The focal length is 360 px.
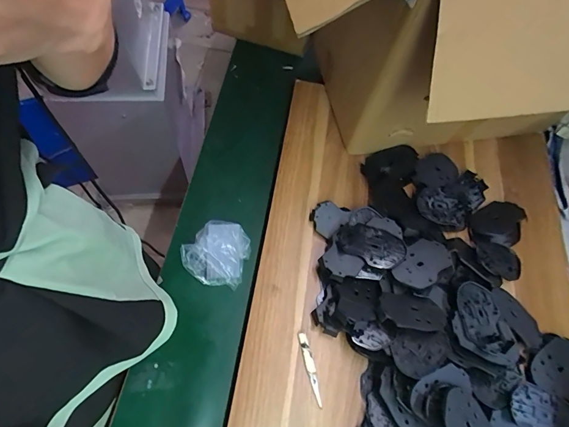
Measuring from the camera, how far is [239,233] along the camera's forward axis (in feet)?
2.30

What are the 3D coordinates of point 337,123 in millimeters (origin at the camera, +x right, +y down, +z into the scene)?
(117, -201, 813)

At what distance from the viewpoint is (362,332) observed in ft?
1.93

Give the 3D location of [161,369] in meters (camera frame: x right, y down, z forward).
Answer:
(-0.208, 0.263, 0.596)

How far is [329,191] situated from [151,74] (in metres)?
0.60

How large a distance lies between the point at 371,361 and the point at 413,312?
106 millimetres

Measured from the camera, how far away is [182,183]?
1.38 metres

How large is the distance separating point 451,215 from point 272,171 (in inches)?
14.61

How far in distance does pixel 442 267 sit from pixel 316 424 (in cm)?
33.5

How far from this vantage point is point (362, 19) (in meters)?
0.67

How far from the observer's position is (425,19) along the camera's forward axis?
458 mm

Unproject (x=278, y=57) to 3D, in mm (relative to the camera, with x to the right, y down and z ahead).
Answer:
(-15, -386, 891)

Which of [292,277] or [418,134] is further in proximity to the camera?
[418,134]

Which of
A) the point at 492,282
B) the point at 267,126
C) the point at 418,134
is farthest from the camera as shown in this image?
the point at 267,126

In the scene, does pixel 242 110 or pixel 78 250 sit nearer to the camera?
pixel 78 250

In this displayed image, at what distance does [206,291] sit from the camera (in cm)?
65.5

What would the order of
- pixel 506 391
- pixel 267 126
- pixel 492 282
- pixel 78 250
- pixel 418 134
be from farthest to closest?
pixel 267 126 > pixel 418 134 > pixel 492 282 > pixel 506 391 > pixel 78 250

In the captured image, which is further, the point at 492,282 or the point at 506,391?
the point at 492,282

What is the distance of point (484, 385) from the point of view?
0.60 metres

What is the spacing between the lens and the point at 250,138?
800 mm

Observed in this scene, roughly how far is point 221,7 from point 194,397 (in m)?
0.85

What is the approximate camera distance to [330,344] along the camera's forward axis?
0.61 meters

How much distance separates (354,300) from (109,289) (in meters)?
0.39
